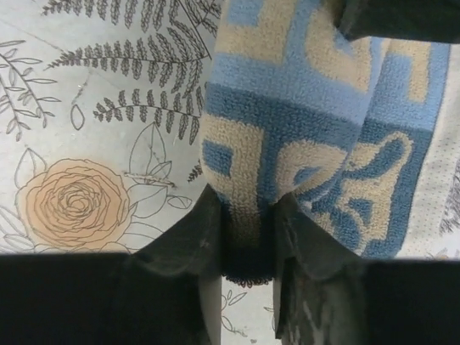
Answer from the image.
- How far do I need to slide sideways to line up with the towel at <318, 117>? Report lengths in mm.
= right: 21
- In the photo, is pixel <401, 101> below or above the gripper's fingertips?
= above
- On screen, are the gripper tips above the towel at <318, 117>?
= no
